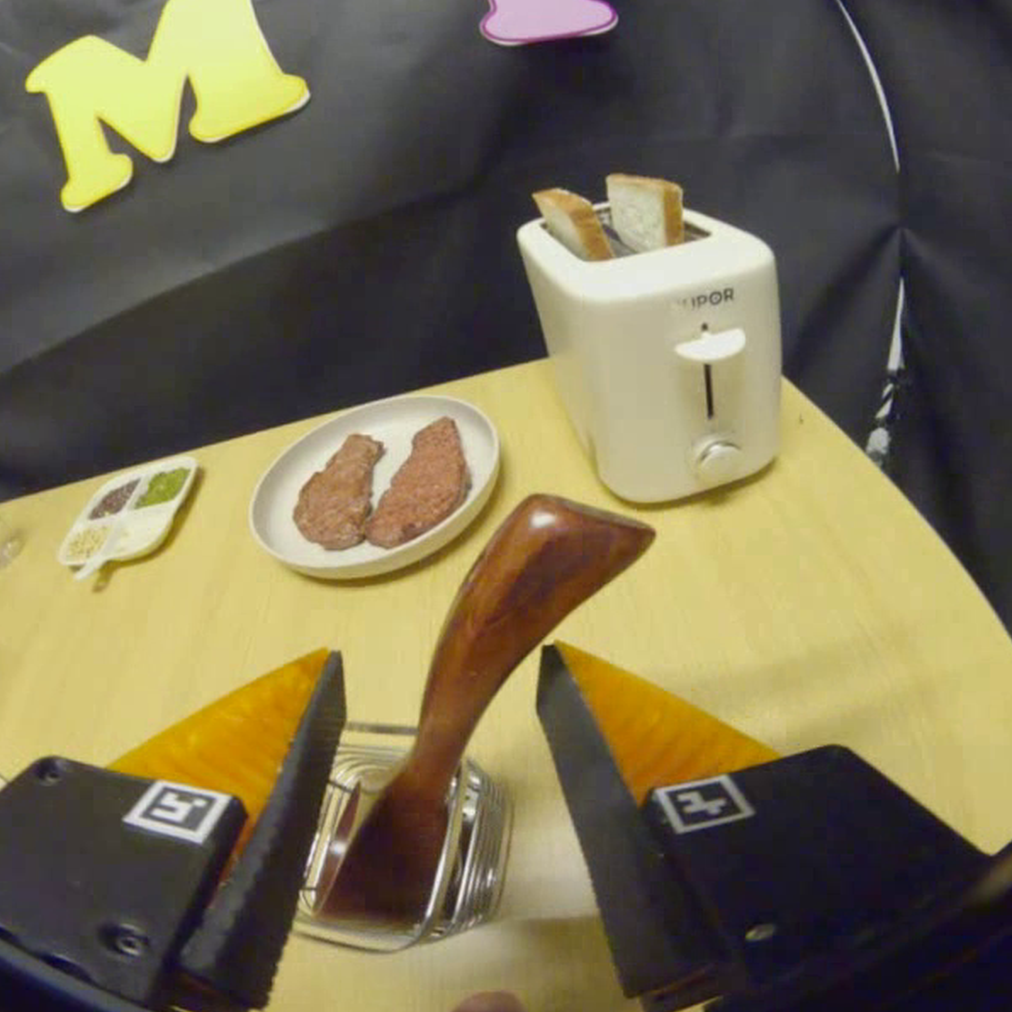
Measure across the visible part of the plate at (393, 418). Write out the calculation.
Actual span ≈ 20.1 cm
Opposite edges: (253, 532), (498, 445)
Span in pixels = sqrt((498 - 253)^2 + (532 - 445)^2) = 260 px
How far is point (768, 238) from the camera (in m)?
0.543
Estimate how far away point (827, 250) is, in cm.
53.2
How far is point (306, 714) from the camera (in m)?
0.108
